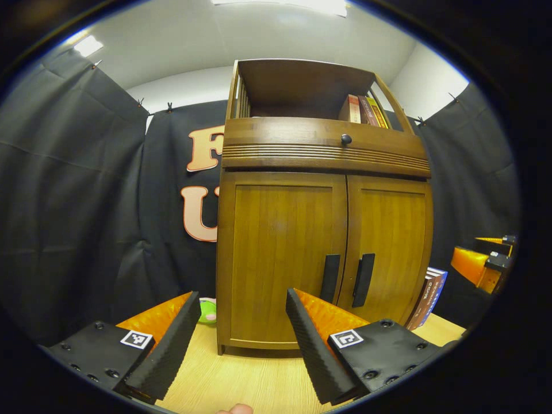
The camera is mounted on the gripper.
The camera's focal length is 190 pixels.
> which of the spot at 296,200 and the spot at 194,142 does the camera see from farther away
the spot at 194,142
> which of the spot at 166,100 and the spot at 363,302 does the camera see from farther away
the spot at 166,100
> which of the spot at 100,254 and the spot at 350,242 does the camera see from farther away
the spot at 100,254
> How far off is the spot at 388,184 from whoever took this picture (inches)?
15.4 inches
> How far is the spot at 350,242 to the spot at 166,100 (inches)?
64.6 inches
> I'd like to know the distance between the spot at 194,142 and the spot at 100,254. Answer in inches.
34.2 inches
